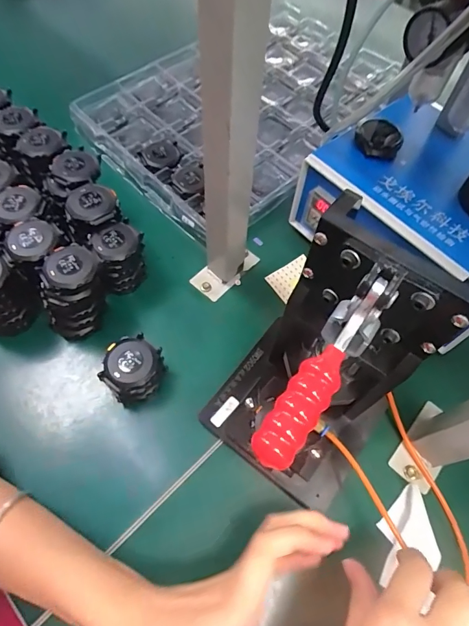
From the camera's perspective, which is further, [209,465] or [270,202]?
[270,202]

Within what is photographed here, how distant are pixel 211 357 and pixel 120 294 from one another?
0.404ft

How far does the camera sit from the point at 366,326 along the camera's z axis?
20.0 centimetres

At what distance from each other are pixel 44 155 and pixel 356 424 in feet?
1.380

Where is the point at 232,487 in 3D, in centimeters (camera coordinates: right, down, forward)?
(-0.2, 15.9, 35.9)

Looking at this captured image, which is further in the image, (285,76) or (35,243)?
(285,76)

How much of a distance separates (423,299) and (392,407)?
19.7cm

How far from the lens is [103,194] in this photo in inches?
15.60

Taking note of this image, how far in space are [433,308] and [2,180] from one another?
417mm

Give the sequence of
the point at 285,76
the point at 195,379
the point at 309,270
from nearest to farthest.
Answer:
the point at 309,270 → the point at 195,379 → the point at 285,76

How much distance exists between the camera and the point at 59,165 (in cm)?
41.8

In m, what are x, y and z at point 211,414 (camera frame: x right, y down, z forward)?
(-0.021, 0.092, 0.358)

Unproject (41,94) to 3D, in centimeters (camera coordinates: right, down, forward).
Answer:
(-50.2, -56.8, 102.5)

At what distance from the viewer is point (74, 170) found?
0.412 meters

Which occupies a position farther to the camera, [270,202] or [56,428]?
[270,202]

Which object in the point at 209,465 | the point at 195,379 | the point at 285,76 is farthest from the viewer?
the point at 285,76

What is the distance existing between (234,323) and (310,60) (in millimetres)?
469

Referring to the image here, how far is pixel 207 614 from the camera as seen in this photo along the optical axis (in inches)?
9.14

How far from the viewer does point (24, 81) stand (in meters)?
0.988

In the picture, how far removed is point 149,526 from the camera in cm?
34.7

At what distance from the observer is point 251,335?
0.426 metres

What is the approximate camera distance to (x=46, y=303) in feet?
1.188

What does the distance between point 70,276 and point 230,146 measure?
0.589ft
